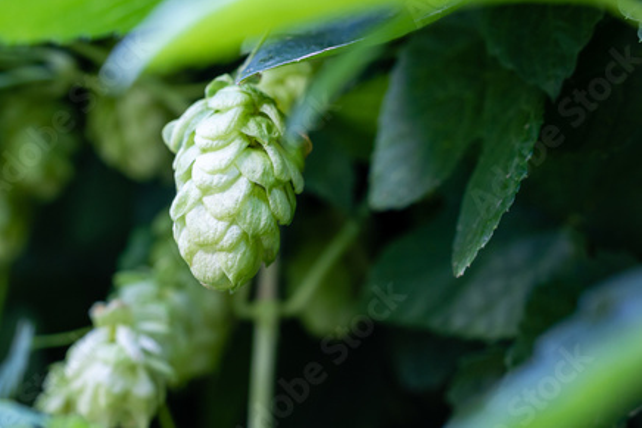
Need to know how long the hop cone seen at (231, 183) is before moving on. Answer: around 3.8 cm
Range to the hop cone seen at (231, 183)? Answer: around 22.0 cm
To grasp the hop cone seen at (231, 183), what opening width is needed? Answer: around 2.3 cm
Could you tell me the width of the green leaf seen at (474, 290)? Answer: around 3.1 cm
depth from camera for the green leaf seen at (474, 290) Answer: around 28.4 cm
